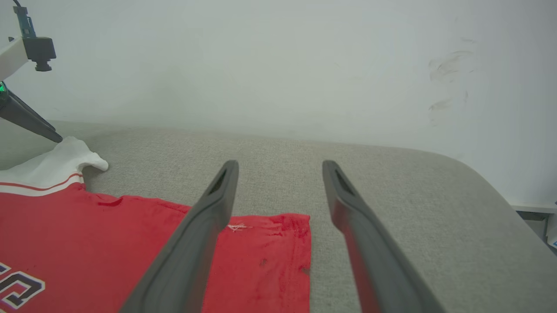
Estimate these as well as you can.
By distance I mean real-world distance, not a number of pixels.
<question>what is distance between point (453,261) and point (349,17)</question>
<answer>The straight-line distance between point (453,261) and point (349,17) is 446mm.</answer>
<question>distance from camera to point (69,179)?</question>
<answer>Point (69,179) appears at a camera distance of 263mm.</answer>
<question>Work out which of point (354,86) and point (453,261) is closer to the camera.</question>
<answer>Between point (354,86) and point (453,261), the one closer to the camera is point (453,261).</answer>
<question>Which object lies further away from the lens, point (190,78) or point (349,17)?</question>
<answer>Measured from the camera, the farther of point (190,78) and point (349,17) is point (190,78).</answer>
